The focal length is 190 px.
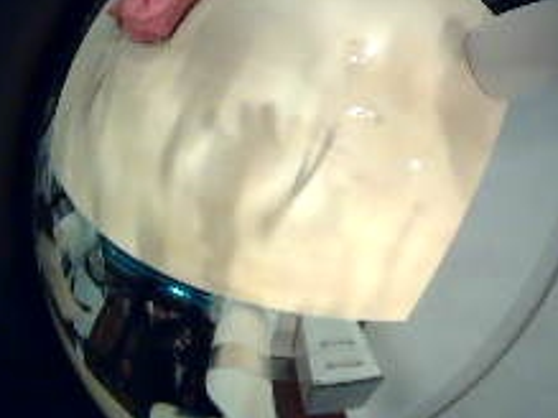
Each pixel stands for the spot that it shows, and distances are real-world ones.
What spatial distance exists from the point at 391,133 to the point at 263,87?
188 mm

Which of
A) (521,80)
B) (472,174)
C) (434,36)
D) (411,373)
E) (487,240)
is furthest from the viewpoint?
(411,373)

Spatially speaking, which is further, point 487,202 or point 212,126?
point 487,202

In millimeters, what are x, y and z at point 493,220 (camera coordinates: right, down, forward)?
(811, 61, 422)

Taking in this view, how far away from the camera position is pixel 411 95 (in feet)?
0.679

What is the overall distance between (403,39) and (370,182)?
0.236m

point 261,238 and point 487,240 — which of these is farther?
point 487,240

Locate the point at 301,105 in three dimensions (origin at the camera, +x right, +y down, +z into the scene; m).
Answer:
(0.020, -0.132, 0.235)

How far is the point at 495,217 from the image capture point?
1.352 ft

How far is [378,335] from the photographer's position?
38.46 inches

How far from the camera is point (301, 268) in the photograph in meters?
0.305

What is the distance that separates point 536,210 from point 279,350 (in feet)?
6.225

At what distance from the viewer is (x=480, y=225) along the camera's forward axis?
0.483 m

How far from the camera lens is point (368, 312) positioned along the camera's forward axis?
33.1 centimetres

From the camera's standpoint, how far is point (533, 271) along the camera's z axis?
214mm

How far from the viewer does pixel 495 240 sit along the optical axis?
0.397 m

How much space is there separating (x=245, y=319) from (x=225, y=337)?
0.047m

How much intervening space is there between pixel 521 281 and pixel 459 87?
2.277 feet

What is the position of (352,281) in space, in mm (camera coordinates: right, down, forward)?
(118, 130, 308)

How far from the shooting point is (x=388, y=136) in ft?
0.757

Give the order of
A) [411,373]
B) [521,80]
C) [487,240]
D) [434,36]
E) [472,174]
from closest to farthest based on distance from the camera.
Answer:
[521,80], [434,36], [472,174], [487,240], [411,373]

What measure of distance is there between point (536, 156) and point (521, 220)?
286 millimetres

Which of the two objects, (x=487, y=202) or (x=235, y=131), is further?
(x=487, y=202)
